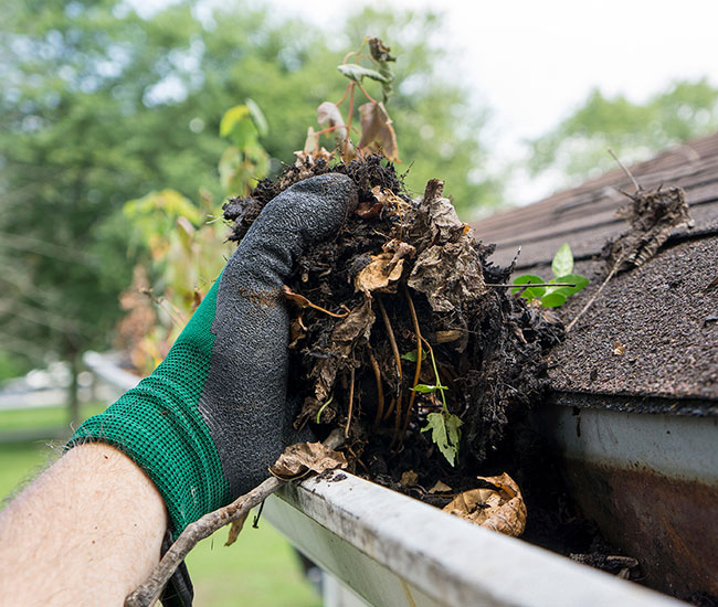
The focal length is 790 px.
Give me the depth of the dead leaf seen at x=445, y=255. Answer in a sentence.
The picture puts the dead leaf seen at x=445, y=255 at a depth of 0.389m.
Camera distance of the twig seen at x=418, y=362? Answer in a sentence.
Measured from the camera, the twig seen at x=418, y=362 is 0.386m away.
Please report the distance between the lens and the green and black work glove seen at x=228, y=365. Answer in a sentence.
The distance between the lens and the green and black work glove seen at x=228, y=365 is 0.391m.
